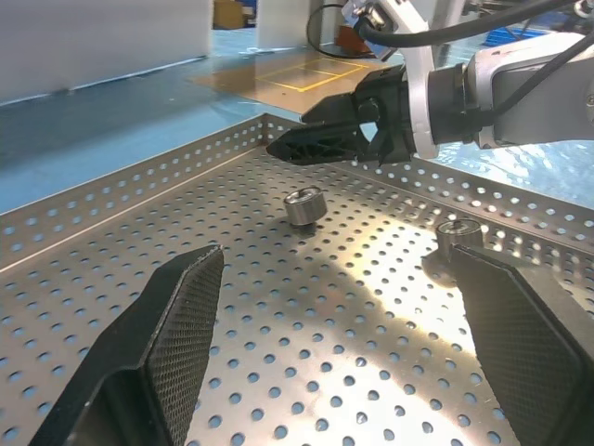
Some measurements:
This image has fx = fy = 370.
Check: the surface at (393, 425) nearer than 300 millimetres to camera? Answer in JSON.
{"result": true}

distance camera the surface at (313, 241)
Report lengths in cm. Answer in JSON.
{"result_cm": 31.3}

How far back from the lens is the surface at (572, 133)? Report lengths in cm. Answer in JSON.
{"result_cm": 20.6}

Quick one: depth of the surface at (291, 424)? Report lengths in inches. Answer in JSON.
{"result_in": 7.3}

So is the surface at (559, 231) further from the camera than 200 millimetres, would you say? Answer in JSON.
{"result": true}

